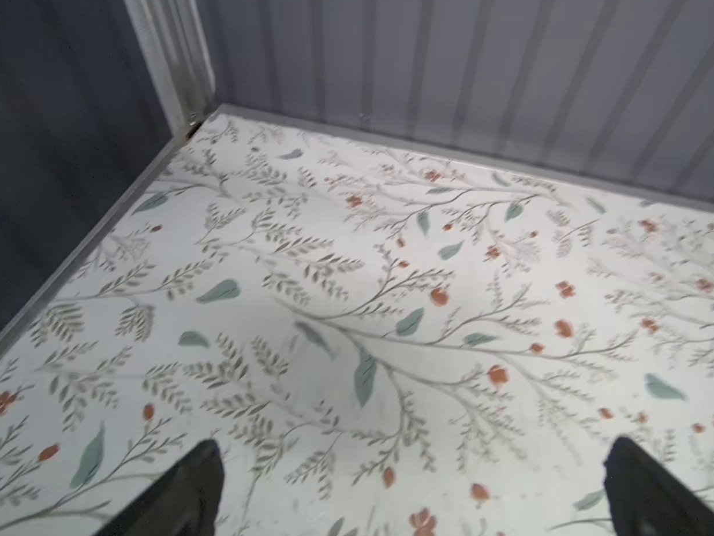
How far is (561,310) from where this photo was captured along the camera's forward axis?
31.6 centimetres

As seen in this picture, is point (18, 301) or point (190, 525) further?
point (18, 301)

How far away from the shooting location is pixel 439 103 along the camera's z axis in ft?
1.43

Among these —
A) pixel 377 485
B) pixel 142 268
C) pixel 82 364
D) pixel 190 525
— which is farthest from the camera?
pixel 142 268

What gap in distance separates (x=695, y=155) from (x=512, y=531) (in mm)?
436

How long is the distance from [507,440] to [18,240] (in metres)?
0.40

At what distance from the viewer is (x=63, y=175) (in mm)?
375

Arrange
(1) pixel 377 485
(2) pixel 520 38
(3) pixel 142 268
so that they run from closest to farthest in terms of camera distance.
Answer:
(1) pixel 377 485 < (3) pixel 142 268 < (2) pixel 520 38

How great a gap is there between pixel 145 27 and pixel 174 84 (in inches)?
2.39

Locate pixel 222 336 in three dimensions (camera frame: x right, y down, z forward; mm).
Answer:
(-94, 45, 303)

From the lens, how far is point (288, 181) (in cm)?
40.0

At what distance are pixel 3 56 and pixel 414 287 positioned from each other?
340mm

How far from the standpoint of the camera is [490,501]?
23.9 centimetres

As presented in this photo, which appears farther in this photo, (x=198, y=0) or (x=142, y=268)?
(x=198, y=0)

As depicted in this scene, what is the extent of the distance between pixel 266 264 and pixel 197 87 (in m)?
0.27

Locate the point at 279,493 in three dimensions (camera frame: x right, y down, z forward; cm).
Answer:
(-4.2, 12.1, 24.6)

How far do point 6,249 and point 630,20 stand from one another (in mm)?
564

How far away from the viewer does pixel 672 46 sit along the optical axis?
0.32m

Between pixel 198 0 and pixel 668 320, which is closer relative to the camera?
pixel 668 320

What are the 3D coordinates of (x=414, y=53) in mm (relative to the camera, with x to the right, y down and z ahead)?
(64, -218, 402)

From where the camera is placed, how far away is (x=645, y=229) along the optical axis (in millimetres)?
372

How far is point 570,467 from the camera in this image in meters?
0.25

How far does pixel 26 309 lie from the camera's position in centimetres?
35.8
